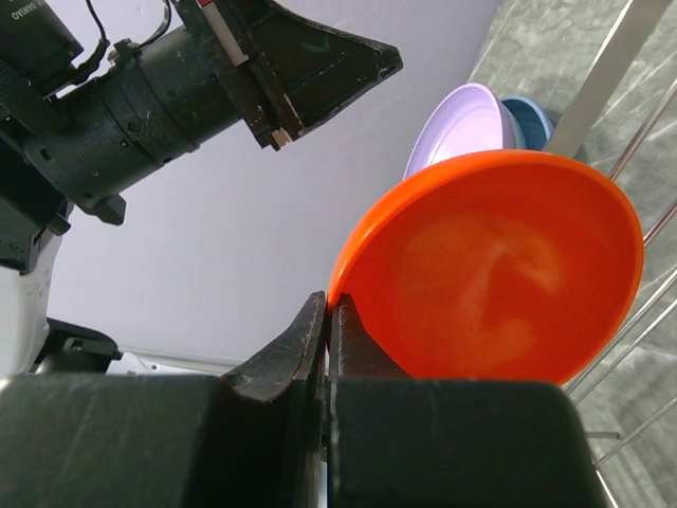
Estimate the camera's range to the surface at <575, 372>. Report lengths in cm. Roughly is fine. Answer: The depth is 17 centimeters.
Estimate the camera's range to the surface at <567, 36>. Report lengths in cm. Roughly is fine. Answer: The depth is 35 centimeters.
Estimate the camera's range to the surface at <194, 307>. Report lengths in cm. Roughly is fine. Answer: The depth is 76 centimeters.
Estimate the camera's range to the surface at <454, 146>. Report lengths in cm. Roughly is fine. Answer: The depth is 41 centimeters.
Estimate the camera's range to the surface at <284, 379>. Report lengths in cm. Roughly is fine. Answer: The depth is 8 centimeters.
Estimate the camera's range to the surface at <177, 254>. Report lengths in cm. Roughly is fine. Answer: The depth is 69 centimeters.
